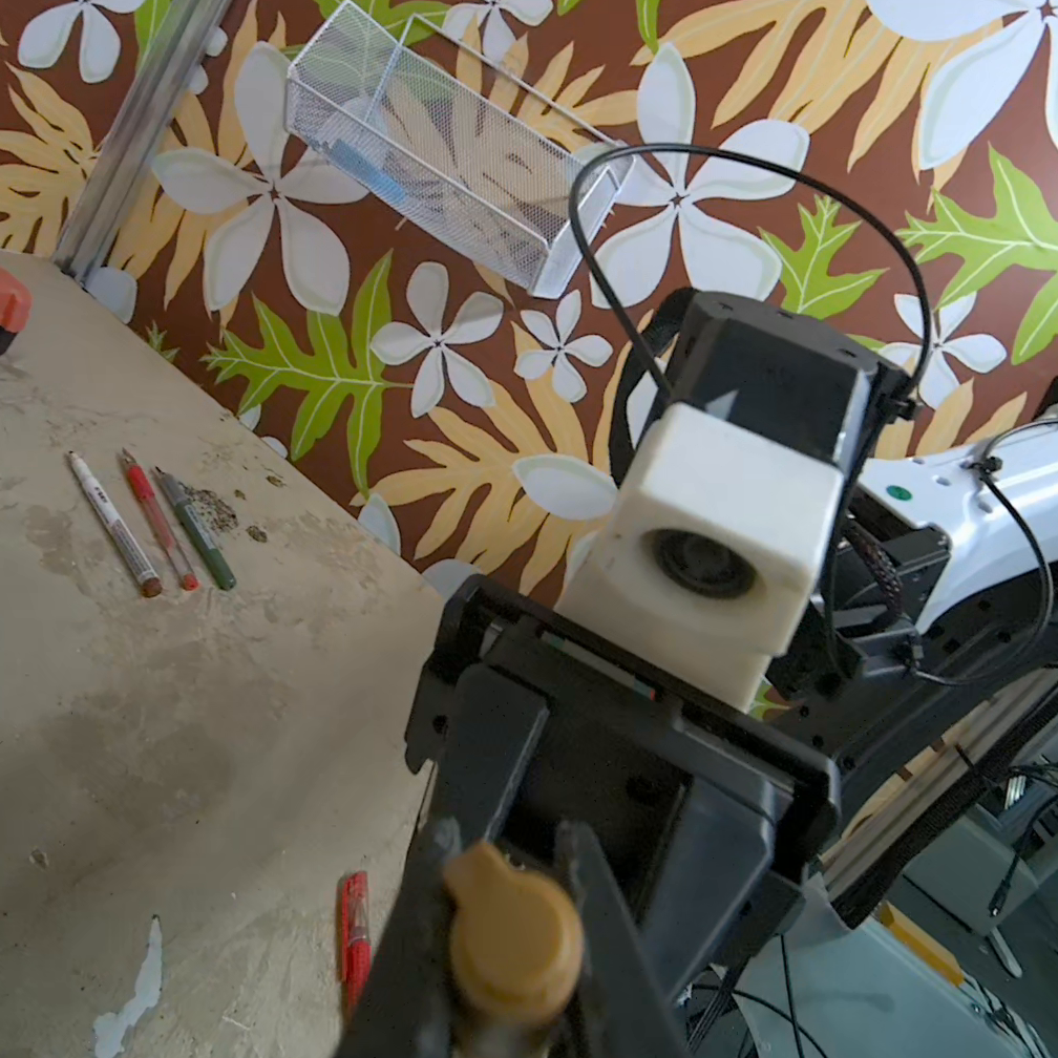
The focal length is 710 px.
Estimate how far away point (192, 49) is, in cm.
72.7
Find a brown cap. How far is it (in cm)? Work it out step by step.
Pixel: (519, 936)
Endpoints: (449, 937), (581, 927)
Size in the image = √((581 - 449)² + (937 - 927)²) = 132 px
Physical size ≈ 1.3 cm
Depth = focal length · physical size / size in the image = 710 · 1.3 / 132 = 7.0 cm
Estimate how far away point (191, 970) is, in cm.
29.1
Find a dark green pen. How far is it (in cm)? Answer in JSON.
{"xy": [175, 490], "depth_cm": 53.2}
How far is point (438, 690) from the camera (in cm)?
18.6
